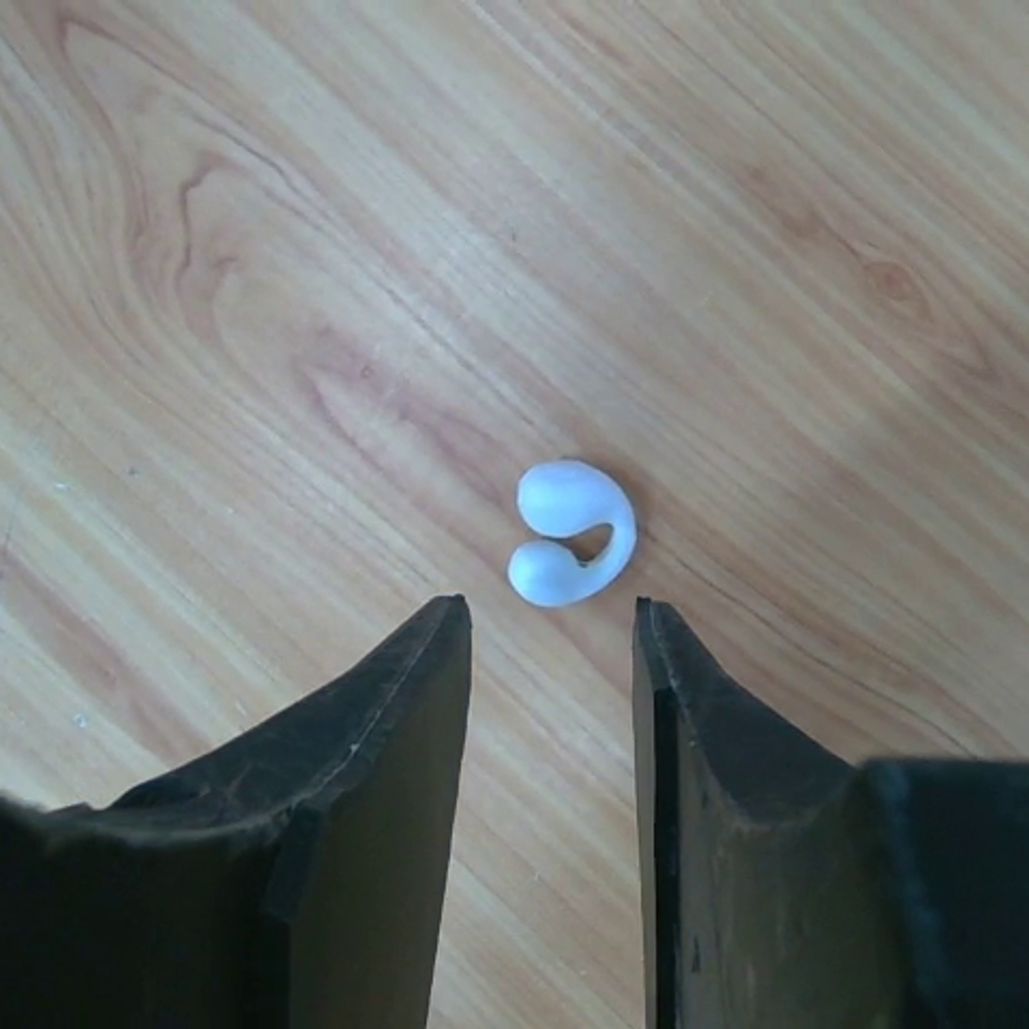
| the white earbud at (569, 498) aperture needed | 1.9 cm |
